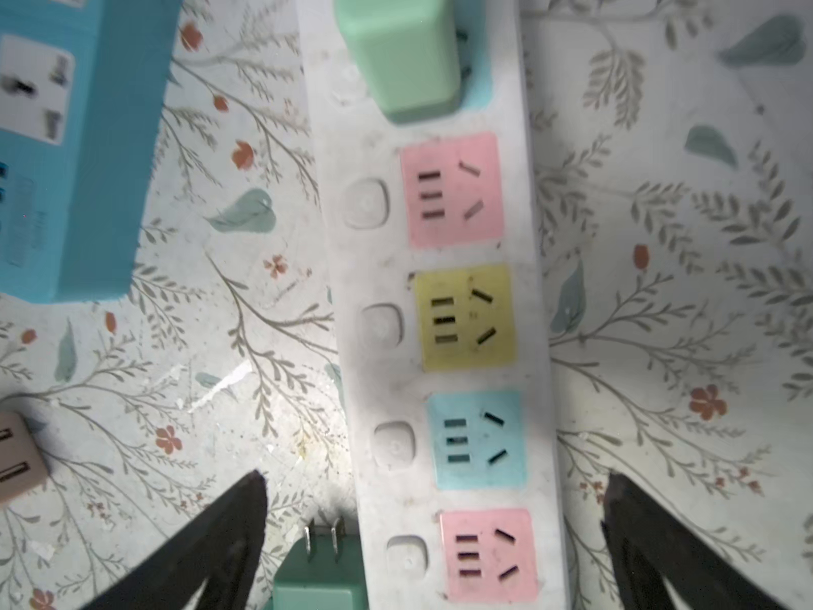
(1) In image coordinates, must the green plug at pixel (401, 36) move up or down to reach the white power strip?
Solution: down
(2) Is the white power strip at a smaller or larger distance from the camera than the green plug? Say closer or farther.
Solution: farther
